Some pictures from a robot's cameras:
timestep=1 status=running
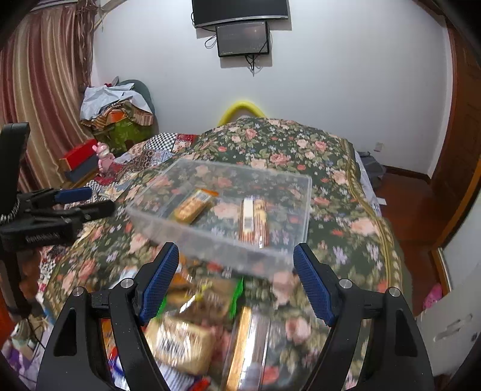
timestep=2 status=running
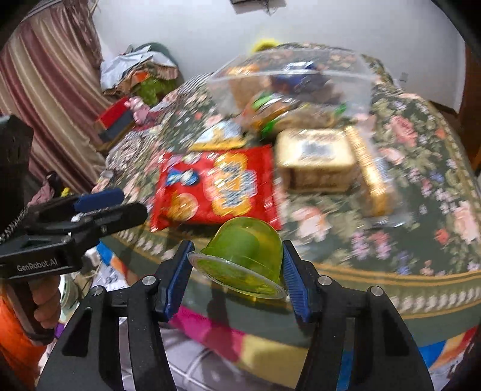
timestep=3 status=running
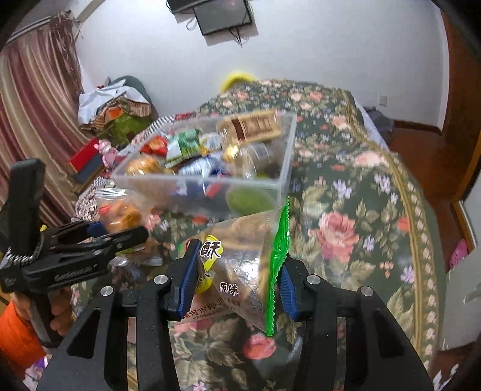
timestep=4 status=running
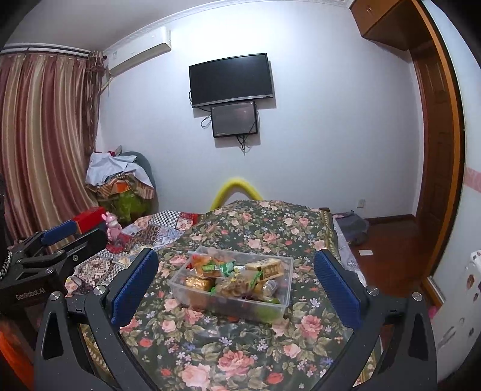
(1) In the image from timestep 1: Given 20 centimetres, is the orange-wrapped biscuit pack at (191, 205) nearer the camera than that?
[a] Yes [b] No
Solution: [b]
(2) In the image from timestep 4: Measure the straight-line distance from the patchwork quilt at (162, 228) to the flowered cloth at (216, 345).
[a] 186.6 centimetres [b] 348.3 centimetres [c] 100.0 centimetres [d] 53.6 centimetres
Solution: [c]
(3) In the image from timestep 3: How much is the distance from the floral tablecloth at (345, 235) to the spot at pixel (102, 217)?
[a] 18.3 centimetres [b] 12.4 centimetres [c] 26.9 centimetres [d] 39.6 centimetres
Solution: [c]
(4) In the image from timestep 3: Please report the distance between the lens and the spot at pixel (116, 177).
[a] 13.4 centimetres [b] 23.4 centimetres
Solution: [b]
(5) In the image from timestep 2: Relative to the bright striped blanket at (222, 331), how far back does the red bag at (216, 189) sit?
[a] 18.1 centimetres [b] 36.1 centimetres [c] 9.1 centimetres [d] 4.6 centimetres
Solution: [d]
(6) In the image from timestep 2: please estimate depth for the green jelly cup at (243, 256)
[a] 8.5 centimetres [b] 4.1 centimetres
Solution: [a]
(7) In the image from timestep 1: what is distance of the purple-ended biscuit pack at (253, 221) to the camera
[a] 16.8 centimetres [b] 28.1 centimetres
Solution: [b]
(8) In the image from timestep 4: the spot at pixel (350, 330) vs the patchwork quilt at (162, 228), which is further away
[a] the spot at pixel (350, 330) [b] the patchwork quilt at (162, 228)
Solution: [b]
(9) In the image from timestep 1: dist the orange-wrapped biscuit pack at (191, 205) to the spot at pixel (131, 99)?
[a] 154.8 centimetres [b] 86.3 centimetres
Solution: [a]
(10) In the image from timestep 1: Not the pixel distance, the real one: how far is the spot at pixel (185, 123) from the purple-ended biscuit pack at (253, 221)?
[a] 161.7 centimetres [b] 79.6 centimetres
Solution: [a]
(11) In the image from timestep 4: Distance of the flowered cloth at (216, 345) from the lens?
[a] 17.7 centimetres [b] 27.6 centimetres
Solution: [b]
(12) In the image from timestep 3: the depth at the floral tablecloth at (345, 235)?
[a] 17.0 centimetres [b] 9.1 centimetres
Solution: [a]
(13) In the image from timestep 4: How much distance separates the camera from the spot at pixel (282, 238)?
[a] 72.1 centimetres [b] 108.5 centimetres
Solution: [a]
